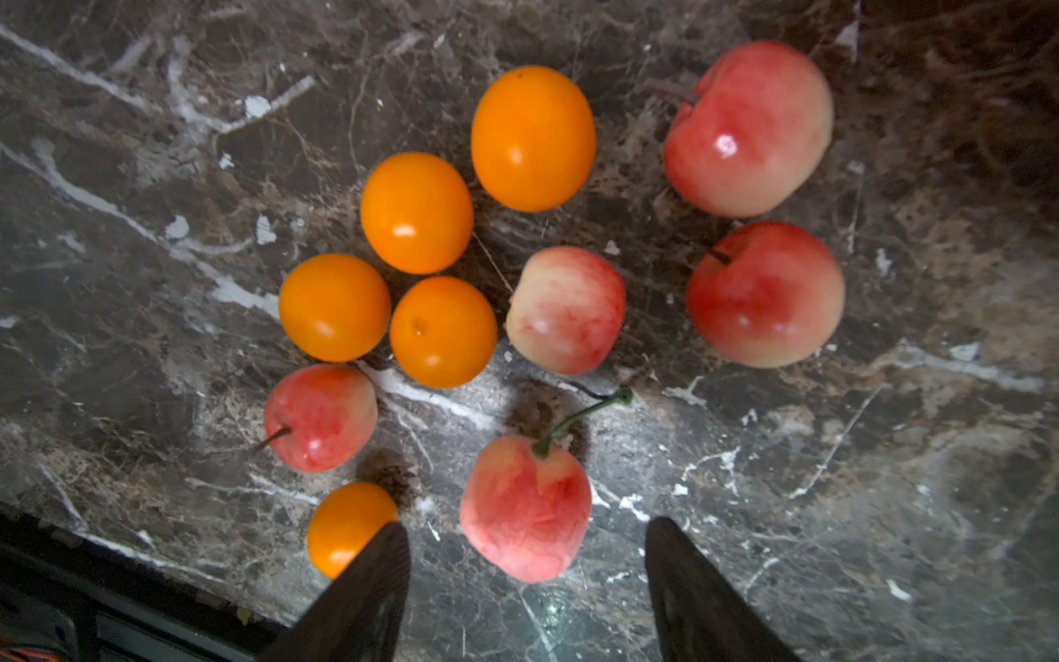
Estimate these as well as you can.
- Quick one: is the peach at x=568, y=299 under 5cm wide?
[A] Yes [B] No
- A
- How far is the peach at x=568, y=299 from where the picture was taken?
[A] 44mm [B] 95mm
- B
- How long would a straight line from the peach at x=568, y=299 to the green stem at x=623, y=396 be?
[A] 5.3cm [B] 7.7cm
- A
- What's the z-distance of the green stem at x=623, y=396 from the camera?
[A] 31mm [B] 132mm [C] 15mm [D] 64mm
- B
